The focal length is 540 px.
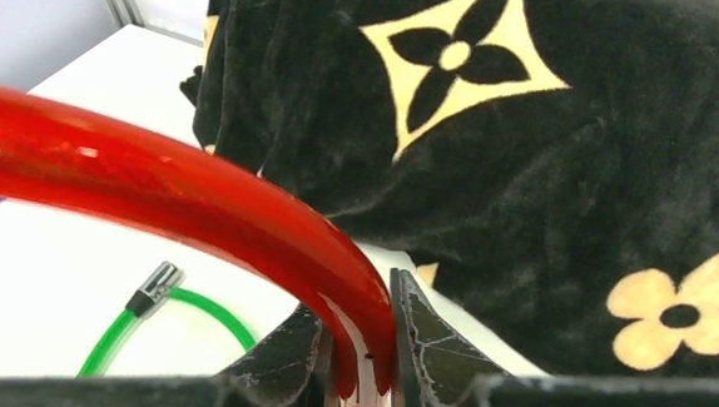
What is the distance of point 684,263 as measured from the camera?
13.86 inches

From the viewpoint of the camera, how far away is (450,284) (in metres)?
0.480

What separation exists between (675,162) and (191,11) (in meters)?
0.694

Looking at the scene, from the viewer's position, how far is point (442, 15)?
39.9 centimetres

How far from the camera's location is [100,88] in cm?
76.0

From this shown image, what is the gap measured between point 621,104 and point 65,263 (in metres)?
0.537

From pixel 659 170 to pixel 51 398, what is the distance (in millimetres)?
376

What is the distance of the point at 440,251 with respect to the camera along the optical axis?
466 millimetres

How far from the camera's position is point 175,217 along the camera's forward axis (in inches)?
2.76

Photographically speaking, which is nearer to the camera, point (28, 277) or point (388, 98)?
point (388, 98)

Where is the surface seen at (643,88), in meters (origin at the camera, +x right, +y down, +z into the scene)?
(0.182, -0.074, 0.343)

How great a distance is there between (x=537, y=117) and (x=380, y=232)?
186mm

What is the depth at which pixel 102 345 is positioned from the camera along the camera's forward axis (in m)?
0.488

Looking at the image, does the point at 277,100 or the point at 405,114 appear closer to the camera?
the point at 405,114

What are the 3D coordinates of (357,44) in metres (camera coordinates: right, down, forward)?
(-0.001, -0.124, 0.427)

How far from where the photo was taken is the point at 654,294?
0.367 meters

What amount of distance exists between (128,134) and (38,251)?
60.1 cm

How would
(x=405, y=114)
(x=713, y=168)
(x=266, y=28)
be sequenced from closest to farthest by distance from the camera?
(x=713, y=168), (x=405, y=114), (x=266, y=28)

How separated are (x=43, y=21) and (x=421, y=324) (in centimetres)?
87.5

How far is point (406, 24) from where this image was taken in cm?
41.0

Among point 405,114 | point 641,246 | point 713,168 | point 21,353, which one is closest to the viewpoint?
point 713,168

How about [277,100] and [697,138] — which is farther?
[277,100]

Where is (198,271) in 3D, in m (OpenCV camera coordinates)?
(-0.162, 0.068, 0.548)
